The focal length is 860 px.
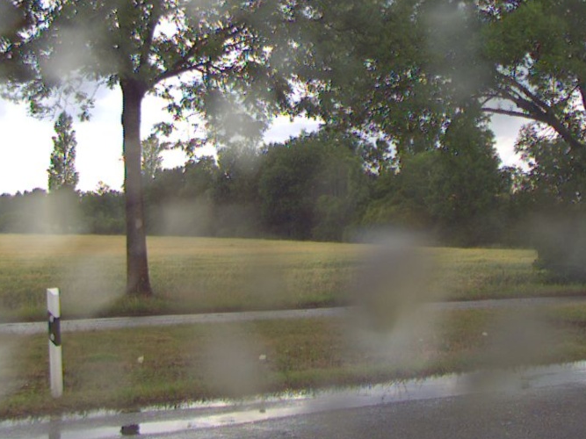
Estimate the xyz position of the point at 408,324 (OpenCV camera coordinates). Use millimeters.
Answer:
(1691, 1492, 12860)

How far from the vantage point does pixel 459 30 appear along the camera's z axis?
21.9 meters

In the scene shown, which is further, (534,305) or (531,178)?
(531,178)

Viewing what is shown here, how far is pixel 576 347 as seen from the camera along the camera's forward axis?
34.3ft

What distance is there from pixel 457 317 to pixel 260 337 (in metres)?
3.85

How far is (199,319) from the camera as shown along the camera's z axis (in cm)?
1280

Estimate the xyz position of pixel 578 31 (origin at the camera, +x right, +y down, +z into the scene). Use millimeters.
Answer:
(7416, -4718, 22698)

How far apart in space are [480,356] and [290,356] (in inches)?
86.2

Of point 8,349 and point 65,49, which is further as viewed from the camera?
point 65,49

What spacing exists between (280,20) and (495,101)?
10.5 m

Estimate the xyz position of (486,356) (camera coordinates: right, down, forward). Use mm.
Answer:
(2130, 1466, 9702)

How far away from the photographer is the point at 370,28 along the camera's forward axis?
52.1 ft

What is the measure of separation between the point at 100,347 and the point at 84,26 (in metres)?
4.39

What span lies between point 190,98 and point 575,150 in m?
10.4

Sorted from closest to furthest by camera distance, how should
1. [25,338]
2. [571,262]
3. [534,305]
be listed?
[25,338], [534,305], [571,262]

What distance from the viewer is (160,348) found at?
1053 centimetres

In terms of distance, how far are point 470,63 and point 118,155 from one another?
9.21 metres

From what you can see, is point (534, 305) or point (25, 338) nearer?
point (25, 338)

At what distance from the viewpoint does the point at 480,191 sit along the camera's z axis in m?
80.3

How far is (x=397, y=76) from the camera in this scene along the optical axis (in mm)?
21829

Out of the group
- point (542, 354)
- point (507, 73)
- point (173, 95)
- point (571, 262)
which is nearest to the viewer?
point (542, 354)

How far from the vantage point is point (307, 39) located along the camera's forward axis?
15.6 m

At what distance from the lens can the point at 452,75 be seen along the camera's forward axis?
22186 millimetres
